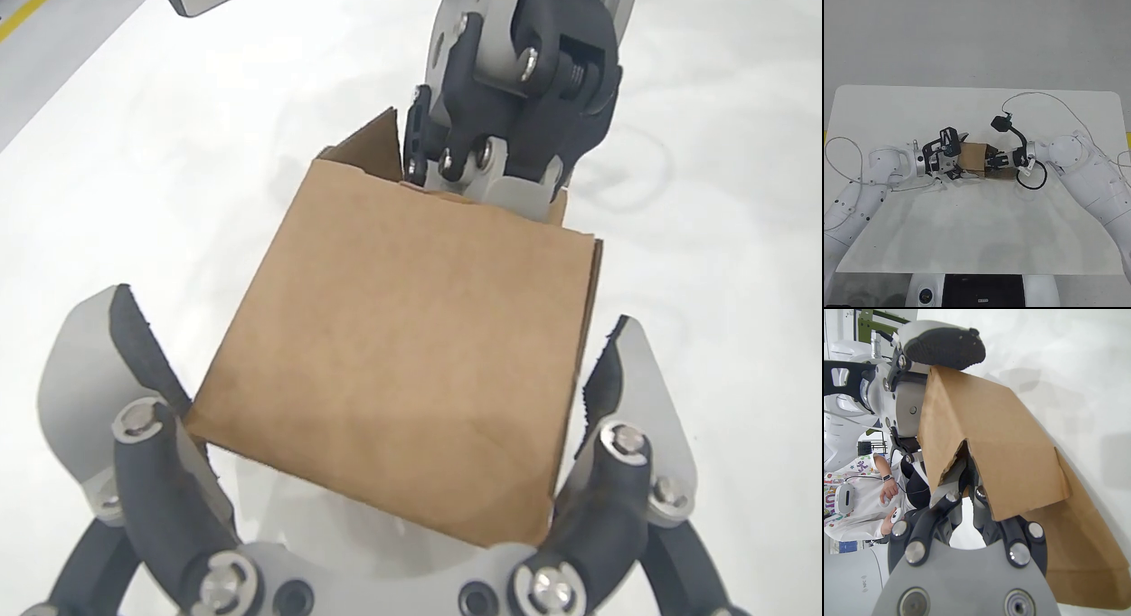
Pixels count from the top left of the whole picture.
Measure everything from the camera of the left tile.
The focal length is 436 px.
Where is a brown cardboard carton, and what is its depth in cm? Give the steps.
Location: (400, 356)
Edge pixels: (250, 286), (571, 404)
Apparent span = √((571 - 250)² + (404 - 286)²) = 342 px
Real span ≈ 8.3 cm
Distance from the camera = focal length · real span / apparent span = 436 · 8.3 / 342 = 10.6 cm
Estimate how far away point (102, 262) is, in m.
0.212
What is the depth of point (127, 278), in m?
0.208
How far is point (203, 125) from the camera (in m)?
0.261
